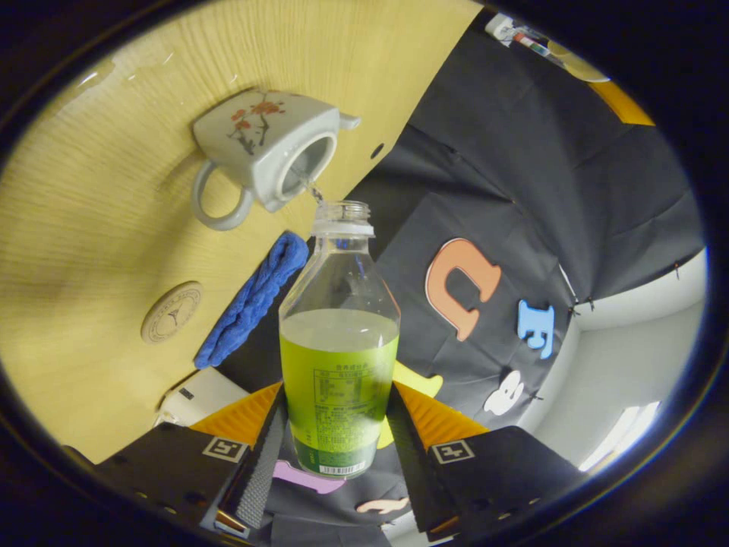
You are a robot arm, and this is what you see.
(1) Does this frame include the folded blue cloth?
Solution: yep
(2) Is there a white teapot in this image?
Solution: yep
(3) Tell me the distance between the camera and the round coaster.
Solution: around 21.6 cm
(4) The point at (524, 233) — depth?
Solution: around 90.2 cm
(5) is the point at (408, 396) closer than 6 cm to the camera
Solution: nope
